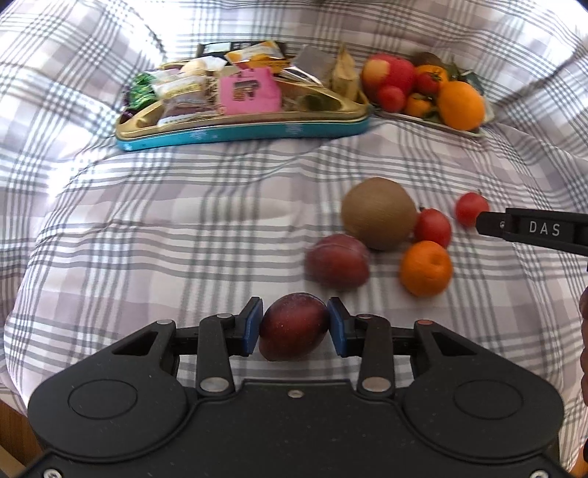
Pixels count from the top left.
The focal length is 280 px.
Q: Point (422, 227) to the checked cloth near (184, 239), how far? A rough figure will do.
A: Just about 7in.
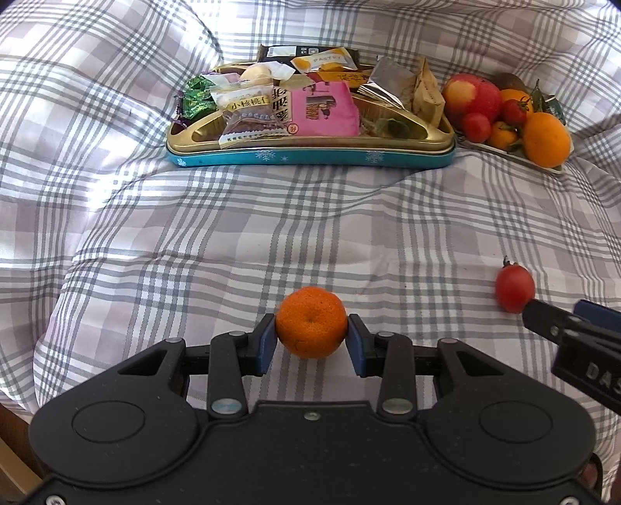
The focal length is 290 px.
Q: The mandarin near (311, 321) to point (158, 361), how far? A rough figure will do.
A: Just about 3in.
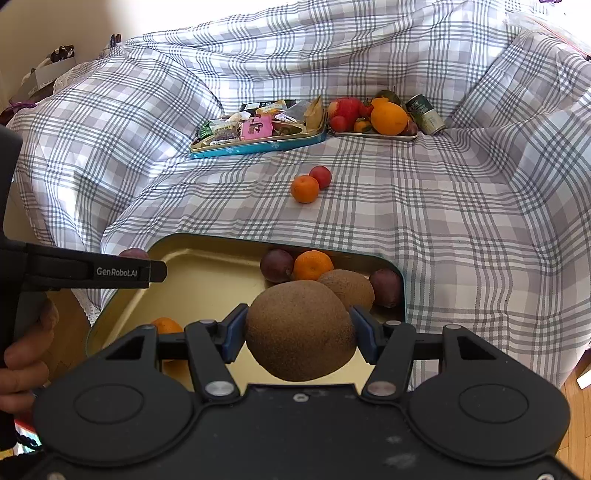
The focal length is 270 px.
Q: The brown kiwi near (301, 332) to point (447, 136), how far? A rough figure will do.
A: Just about 23in.
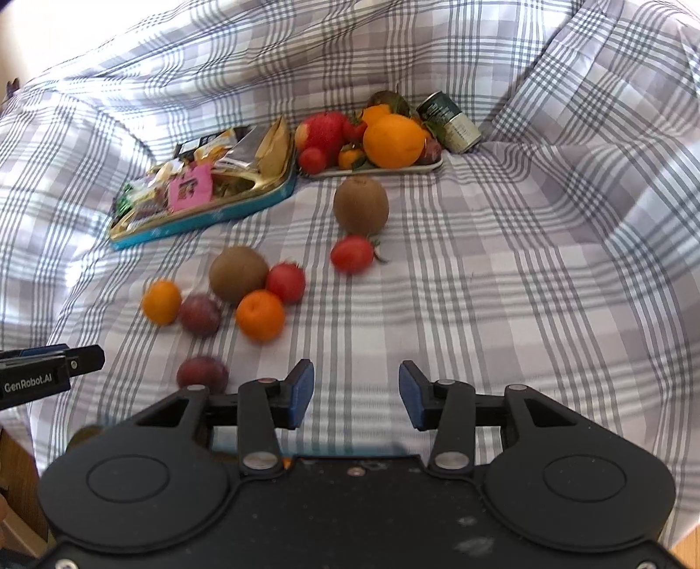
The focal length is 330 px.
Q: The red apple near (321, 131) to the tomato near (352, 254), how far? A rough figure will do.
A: Just about 8in.
